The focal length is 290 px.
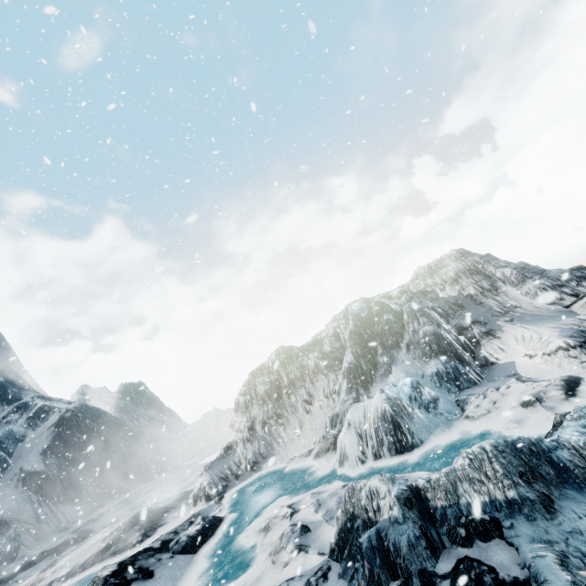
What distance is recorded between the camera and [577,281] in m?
13.0

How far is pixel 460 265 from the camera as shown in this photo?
54.0ft

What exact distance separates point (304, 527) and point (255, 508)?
15.4 feet

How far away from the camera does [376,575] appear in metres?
3.68

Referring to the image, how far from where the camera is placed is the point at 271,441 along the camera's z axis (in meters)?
15.1

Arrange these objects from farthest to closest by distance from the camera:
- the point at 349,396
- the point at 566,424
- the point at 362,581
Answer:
1. the point at 349,396
2. the point at 566,424
3. the point at 362,581

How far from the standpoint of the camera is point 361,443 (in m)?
9.15

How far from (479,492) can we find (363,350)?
10839 millimetres

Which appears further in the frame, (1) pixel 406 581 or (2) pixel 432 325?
(2) pixel 432 325

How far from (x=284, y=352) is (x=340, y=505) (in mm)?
12499

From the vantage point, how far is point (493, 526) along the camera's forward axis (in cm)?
344

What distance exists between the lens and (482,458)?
4.01 m

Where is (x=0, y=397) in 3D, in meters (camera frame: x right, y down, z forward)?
(-37.07, 13.28, 37.12)

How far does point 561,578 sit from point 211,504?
12415 mm

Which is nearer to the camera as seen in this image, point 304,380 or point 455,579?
point 455,579

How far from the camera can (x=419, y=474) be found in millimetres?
6723

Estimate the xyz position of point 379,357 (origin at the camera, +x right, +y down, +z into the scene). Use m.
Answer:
(4.09, 3.05, 13.86)

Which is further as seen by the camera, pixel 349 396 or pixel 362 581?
pixel 349 396

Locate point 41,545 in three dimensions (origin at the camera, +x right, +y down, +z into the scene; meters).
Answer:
(-16.93, 16.99, 19.73)

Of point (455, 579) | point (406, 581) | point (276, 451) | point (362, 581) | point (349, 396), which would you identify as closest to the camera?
point (455, 579)

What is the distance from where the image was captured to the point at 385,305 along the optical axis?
16.5m

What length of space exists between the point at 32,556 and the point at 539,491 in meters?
25.0

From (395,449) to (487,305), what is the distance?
9.63m
